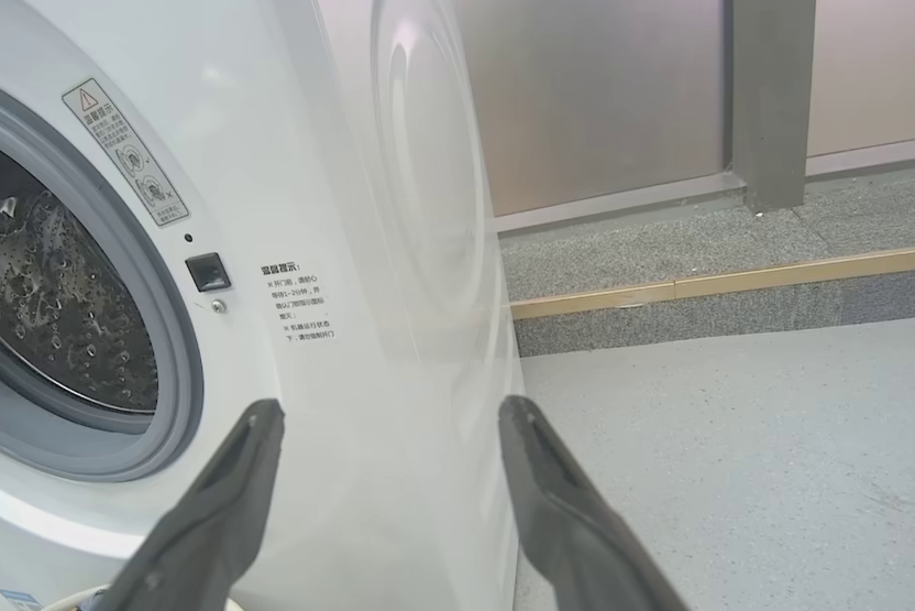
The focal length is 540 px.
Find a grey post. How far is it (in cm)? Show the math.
Pixel: (770, 74)
Edge pixels: (727, 76), (812, 76)
Apparent span = 812 - 727 = 85 px
True span ~ 14.2 cm
Depth = focal length * true span / apparent span = 540 * 14.2 / 85 = 90.2 cm
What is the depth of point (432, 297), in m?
0.413
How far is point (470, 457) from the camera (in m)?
0.473
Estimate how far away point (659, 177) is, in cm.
113.8
